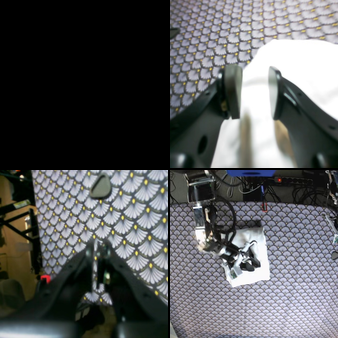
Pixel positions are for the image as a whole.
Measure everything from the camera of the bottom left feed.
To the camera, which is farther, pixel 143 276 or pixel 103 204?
pixel 103 204

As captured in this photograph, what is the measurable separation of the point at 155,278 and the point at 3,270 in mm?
3215

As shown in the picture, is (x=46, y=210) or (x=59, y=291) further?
(x=46, y=210)

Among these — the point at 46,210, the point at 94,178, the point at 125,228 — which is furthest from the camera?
the point at 46,210

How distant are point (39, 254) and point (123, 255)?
109.8 cm

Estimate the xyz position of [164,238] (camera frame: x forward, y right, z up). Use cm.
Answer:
(16.1, 10.9, 2.1)

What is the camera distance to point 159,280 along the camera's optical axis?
6.56 inches

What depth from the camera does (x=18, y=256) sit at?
7.439 feet

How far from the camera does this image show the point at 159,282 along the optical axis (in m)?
0.166

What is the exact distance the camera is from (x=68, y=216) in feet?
0.936

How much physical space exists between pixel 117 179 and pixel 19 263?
2.347m

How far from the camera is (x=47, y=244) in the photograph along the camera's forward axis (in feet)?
1.129

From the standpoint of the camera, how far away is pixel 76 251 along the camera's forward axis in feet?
0.885

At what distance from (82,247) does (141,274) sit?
125mm

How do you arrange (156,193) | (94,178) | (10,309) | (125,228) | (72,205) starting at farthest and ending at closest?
(10,309)
(72,205)
(94,178)
(125,228)
(156,193)

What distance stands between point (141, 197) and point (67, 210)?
0.159m

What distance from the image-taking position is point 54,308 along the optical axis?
62 mm

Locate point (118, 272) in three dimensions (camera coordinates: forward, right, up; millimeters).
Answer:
(79, 22, -12)

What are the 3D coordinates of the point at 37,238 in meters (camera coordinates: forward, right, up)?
(1.196, -0.415, 0.143)

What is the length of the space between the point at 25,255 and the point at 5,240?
0.975m

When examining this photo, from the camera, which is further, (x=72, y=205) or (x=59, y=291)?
(x=72, y=205)

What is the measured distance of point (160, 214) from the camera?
164mm

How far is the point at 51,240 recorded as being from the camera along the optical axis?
330 mm
